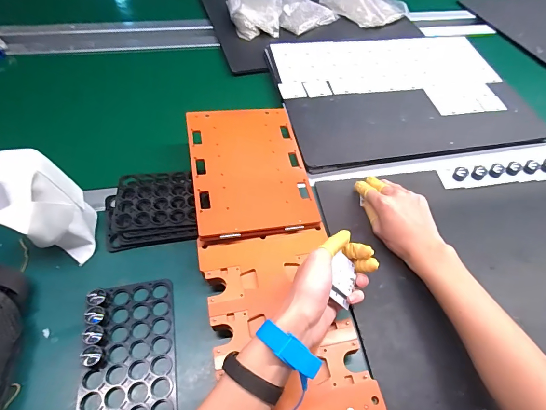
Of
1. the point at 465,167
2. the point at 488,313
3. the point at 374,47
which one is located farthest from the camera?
the point at 374,47

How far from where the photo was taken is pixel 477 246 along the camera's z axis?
476 mm

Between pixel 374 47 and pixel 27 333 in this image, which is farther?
pixel 374 47

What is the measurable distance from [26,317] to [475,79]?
2.862ft

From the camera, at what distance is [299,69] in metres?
0.715

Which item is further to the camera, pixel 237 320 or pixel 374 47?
pixel 374 47

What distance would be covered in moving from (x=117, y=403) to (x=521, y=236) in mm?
571

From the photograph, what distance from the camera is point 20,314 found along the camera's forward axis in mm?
403

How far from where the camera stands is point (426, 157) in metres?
0.588

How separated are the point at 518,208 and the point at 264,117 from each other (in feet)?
1.396

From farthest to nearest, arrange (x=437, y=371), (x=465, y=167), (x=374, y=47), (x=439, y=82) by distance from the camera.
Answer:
(x=374, y=47) → (x=439, y=82) → (x=465, y=167) → (x=437, y=371)

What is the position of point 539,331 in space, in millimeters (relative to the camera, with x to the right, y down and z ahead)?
(335, 158, 390)

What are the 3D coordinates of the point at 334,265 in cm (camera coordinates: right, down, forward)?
(6.9, 6.7, 36.7)

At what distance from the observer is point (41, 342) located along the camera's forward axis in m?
0.393

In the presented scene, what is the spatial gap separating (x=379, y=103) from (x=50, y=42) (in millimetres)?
711

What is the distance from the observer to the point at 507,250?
1.520ft

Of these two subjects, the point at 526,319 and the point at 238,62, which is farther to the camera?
the point at 238,62

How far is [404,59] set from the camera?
75.2cm

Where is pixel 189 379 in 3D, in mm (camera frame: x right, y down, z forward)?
(-93, 197, 370)

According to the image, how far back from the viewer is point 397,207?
1.449ft

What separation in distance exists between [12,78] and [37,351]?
2.143 feet

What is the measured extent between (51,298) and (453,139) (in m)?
0.668

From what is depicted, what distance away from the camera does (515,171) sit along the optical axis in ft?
1.824
